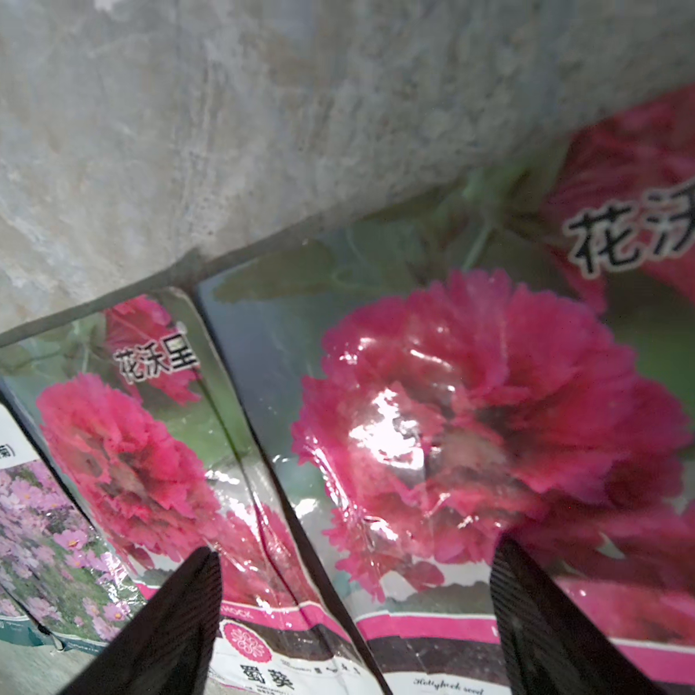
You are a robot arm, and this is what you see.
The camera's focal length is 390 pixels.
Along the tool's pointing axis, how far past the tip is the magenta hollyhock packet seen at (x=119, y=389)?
That'd be 1.4 in.
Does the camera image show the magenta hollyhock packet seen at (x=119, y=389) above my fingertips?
Yes.
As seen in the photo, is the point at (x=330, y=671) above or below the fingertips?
The point at (x=330, y=671) appears below the fingertips in the photo.
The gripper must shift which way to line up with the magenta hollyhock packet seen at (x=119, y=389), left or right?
Left, judging by the image.
